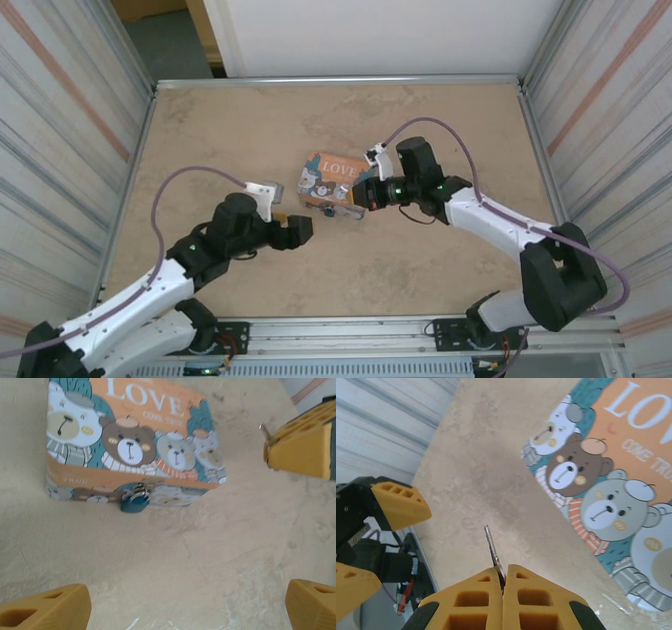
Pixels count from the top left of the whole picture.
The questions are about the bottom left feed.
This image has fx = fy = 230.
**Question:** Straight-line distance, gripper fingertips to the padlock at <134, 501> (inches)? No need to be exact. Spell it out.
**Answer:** Six inches

